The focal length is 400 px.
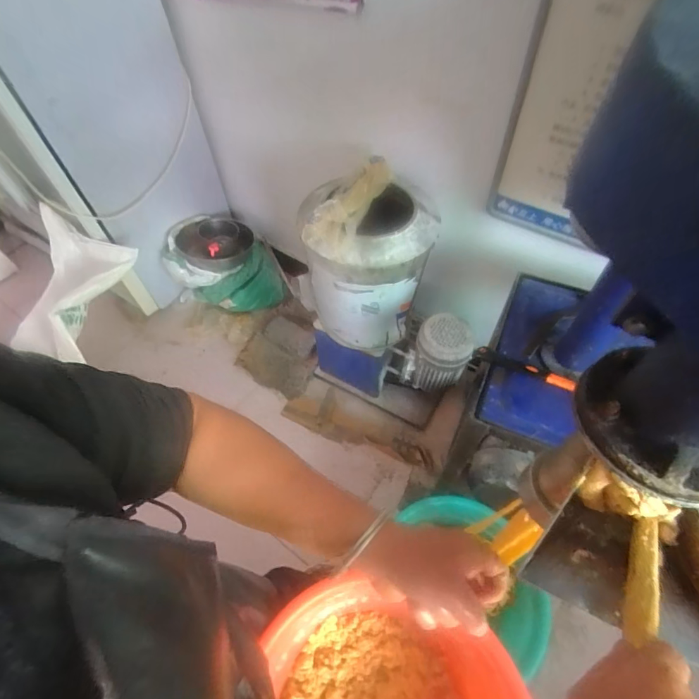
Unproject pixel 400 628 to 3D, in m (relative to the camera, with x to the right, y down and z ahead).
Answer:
(0.093, 0.508, 0.726)

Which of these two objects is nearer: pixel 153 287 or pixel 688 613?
pixel 688 613

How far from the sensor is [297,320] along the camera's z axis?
5.979 feet

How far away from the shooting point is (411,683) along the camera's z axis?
0.693 metres

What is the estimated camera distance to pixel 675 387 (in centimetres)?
30.7

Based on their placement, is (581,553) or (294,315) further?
(294,315)

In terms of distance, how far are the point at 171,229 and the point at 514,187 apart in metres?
1.501

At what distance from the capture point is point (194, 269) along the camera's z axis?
5.683ft

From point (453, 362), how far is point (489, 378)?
41.8cm

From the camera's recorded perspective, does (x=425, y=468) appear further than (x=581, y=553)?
Yes

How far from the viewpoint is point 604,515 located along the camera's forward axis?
1.212 ft

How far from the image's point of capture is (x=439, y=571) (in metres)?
0.316

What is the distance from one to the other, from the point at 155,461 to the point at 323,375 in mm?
1337

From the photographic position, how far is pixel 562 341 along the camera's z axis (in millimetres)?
794

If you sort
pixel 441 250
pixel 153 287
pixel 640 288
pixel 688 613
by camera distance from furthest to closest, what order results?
pixel 153 287
pixel 441 250
pixel 688 613
pixel 640 288

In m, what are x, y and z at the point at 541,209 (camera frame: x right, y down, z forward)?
(0.469, -0.341, 0.971)

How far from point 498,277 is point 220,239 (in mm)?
1198

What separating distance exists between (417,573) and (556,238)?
94.9 cm

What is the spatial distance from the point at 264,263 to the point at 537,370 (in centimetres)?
125.5

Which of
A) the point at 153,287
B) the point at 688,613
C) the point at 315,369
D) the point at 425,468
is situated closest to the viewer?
the point at 688,613

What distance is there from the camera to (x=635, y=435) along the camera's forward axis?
13.04 inches

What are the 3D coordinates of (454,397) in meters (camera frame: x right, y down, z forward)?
(0.379, 0.174, 1.433)

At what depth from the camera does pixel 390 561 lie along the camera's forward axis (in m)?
0.322
